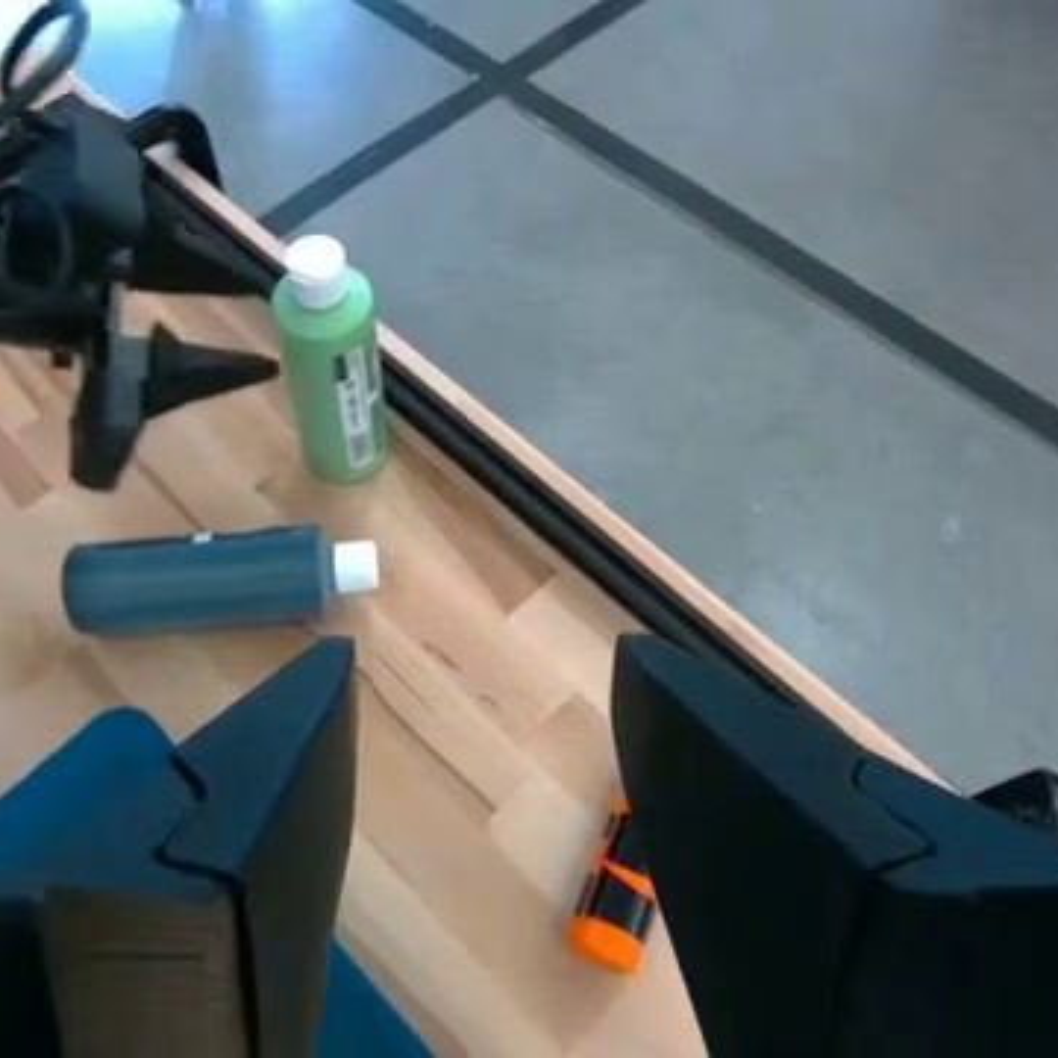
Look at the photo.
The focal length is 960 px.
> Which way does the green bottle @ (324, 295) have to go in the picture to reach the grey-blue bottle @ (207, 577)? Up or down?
down
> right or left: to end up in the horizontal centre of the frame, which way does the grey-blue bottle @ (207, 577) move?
right
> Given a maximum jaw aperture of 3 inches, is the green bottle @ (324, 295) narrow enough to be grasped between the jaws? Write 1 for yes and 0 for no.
1
